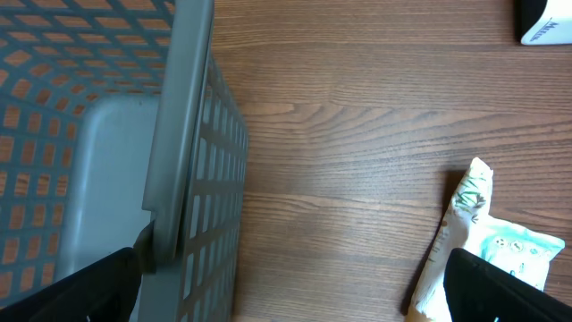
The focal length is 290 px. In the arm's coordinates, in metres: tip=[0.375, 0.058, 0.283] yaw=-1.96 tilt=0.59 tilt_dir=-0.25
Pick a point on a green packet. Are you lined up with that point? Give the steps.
Green packet: at (519, 249)
Going straight down, the gripper lands at: (307, 215)
Offset right in the picture ≈ 0.235 m
Offset up in the picture ≈ -0.033 m
Picture right, in the arm's axes = (cos(yaw), sin(yaw)) = (cos(-1.96), sin(-1.96)) = (-0.379, -0.925)
Picture up, in the arm's axes = (-sin(yaw), cos(yaw)) = (0.925, -0.379)
Move = offset right × picture right + offset up × picture up = 0.235 × (-0.379, -0.925) + (-0.033) × (0.925, -0.379) = (-0.120, -0.205) m
New position = tip + move = (0.375, 0.058) + (-0.120, -0.205) = (0.255, -0.147) m
Length of the move = √((-0.120)² + (-0.205)²) = 0.238 m
Lined up (within 0.02 m)? 0.238 ≥ 0.02, so no
